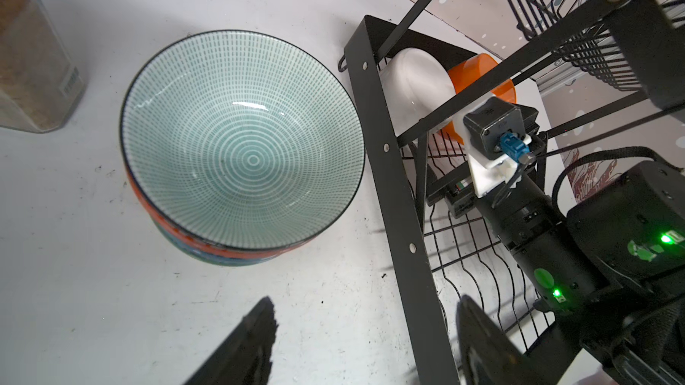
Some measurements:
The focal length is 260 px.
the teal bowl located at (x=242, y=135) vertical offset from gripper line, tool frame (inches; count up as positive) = +1.0
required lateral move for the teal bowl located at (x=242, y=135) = left
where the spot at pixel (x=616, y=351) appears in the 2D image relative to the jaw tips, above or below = below
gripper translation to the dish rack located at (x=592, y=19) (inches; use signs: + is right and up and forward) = [+4.8, +3.5, +3.5]
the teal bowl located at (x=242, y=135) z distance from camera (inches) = 6.6
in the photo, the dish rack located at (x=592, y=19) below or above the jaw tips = above
